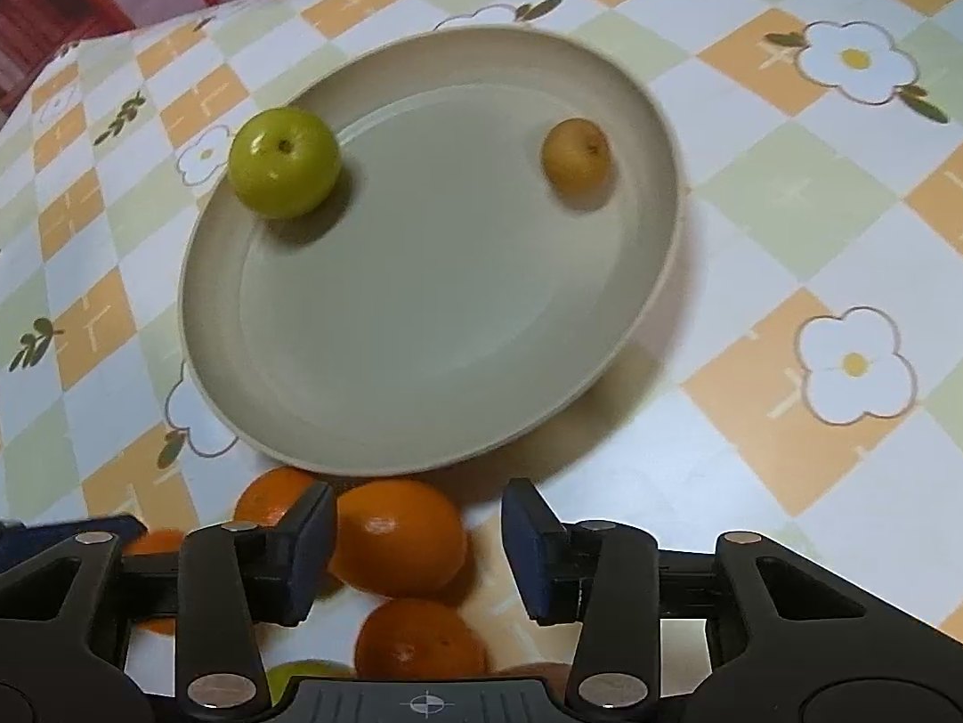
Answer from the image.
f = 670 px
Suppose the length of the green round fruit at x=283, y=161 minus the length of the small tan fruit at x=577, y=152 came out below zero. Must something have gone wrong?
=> yes
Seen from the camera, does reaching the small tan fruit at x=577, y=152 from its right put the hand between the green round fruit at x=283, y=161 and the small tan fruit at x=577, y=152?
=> no
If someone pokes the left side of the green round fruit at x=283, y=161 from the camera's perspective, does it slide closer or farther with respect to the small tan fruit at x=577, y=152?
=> closer
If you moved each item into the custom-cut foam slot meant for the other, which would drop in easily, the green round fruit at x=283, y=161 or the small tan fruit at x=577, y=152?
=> the small tan fruit
